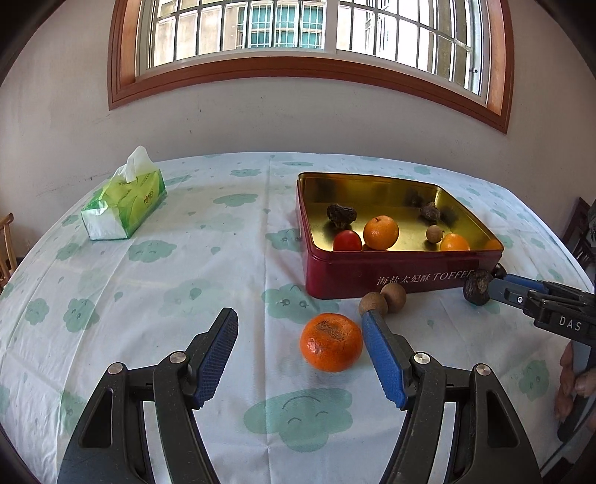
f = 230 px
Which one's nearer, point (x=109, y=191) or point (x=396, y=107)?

Point (x=109, y=191)

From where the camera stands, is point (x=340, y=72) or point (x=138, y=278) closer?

Point (x=138, y=278)

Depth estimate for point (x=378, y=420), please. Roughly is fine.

About 5 inches

